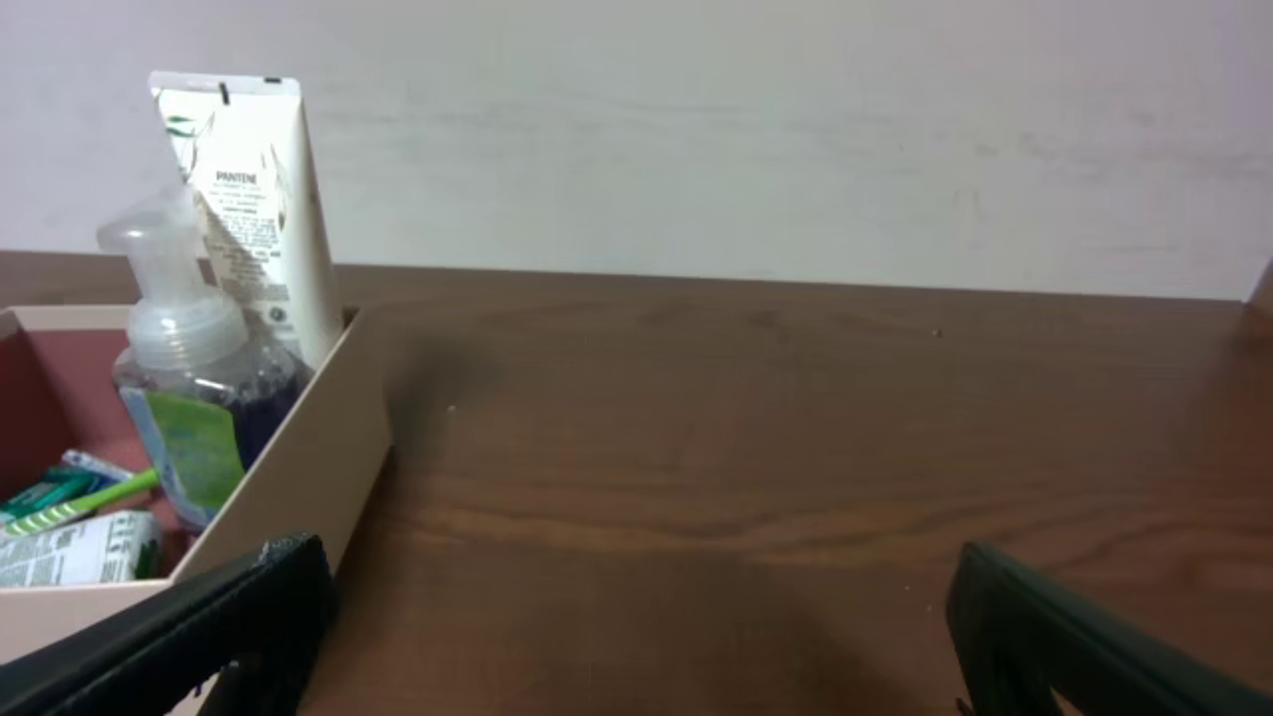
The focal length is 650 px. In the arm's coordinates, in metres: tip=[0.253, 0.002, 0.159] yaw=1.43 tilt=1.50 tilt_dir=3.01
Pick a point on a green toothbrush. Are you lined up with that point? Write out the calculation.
Green toothbrush: at (54, 516)
Spot straight below the gripper: below the picture
Error right in the picture ≈ -0.286 m
Error up in the picture ≈ 0.166 m
Picture right, in the arm's axes = (cos(yaw), sin(yaw)) = (cos(1.43), sin(1.43)) = (0.140, 0.990)
Picture up, in the arm's axes = (-sin(yaw), cos(yaw)) = (-0.990, 0.140)
Move = error right × picture right + error up × picture up = -0.286 × (0.140, 0.990) + 0.166 × (-0.990, 0.140) = (-0.204, -0.260) m
New position = tip + move = (0.253, 0.002) + (-0.204, -0.260) = (0.049, -0.258) m
Length of the move = √((-0.204)² + (-0.260)²) = 0.330 m
Lined up (within 0.02 m)? 0.330 ≥ 0.02, so no
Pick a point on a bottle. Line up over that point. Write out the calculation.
Bottle: at (205, 378)
Spot straight below the gripper: below the picture
Error right in the picture ≈ -0.182 m
Error up in the picture ≈ 0.163 m
Picture right, in the arm's axes = (cos(yaw), sin(yaw)) = (cos(1.43), sin(1.43)) = (0.140, 0.990)
Picture up, in the arm's axes = (-sin(yaw), cos(yaw)) = (-0.990, 0.140)
Move = error right × picture right + error up × picture up = -0.182 × (0.140, 0.990) + 0.163 × (-0.990, 0.140) = (-0.187, -0.157) m
New position = tip + move = (0.253, 0.002) + (-0.187, -0.157) = (0.066, -0.155) m
Length of the move = √((-0.187)² + (-0.157)²) = 0.244 m
Already lined up (within 0.02 m)? 0.244 ≥ 0.02, so no
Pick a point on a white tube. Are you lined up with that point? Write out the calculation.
White tube: at (235, 128)
Spot straight below the gripper: below the picture
Error right in the picture ≈ -0.173 m
Error up in the picture ≈ 0.221 m
Picture right, in the arm's axes = (cos(yaw), sin(yaw)) = (cos(1.43), sin(1.43)) = (0.140, 0.990)
Picture up, in the arm's axes = (-sin(yaw), cos(yaw)) = (-0.990, 0.140)
Move = error right × picture right + error up × picture up = -0.173 × (0.140, 0.990) + 0.221 × (-0.990, 0.140) = (-0.243, -0.140) m
New position = tip + move = (0.253, 0.002) + (-0.243, -0.140) = (0.010, -0.138) m
Length of the move = √((-0.243)² + (-0.140)²) = 0.280 m
Lined up (within 0.02 m)? 0.280 ≥ 0.02, so no
